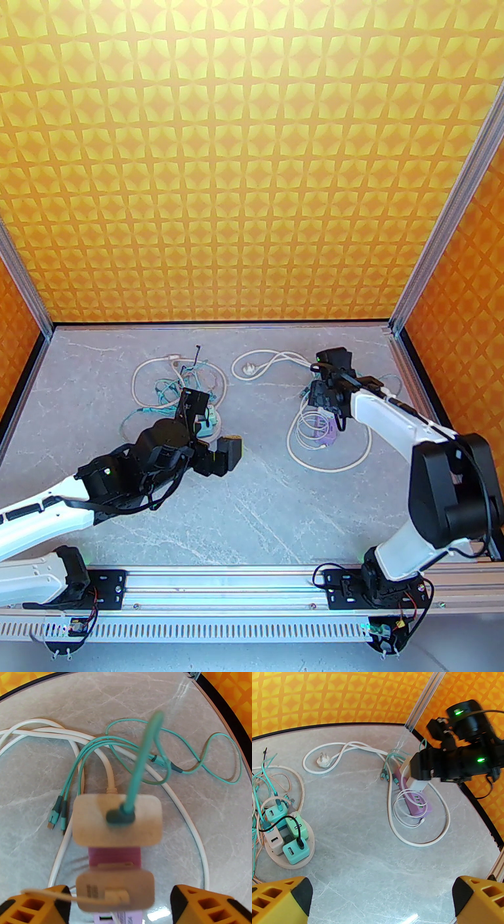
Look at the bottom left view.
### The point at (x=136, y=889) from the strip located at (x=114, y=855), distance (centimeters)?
About 3.1 cm

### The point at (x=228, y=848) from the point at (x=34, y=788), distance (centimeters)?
About 27.0 cm

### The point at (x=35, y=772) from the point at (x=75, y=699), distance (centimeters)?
About 13.4 cm

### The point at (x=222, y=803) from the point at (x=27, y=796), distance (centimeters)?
About 25.9 cm

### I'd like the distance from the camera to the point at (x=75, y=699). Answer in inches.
About 8.5 in

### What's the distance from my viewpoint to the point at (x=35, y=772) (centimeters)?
About 18.5 cm

